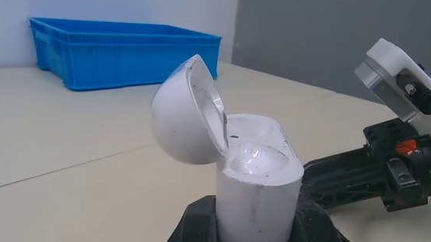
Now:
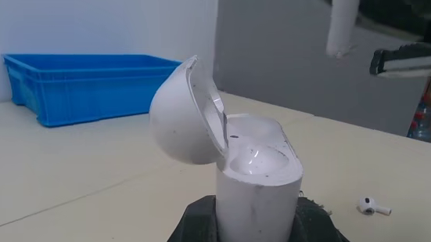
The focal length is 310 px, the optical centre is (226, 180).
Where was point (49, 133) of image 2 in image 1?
[75, 97]
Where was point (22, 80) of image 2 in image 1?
[49, 43]
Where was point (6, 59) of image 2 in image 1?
[33, 22]
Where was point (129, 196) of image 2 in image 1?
[159, 155]
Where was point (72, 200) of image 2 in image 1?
[105, 156]
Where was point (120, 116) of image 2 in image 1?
[143, 84]
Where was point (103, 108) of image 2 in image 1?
[128, 75]
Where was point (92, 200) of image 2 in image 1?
[124, 157]
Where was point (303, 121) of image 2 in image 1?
[324, 97]
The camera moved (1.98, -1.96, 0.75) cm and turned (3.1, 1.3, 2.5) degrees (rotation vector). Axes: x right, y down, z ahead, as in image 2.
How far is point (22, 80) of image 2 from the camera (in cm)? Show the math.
In image 1: (49, 43)
Lens distortion: too large to triangulate
Estimated depth ≈ 46.4 cm
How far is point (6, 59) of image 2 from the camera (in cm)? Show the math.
In image 1: (33, 22)
Lens distortion: too large to triangulate
Estimated depth ≈ 50.9 cm
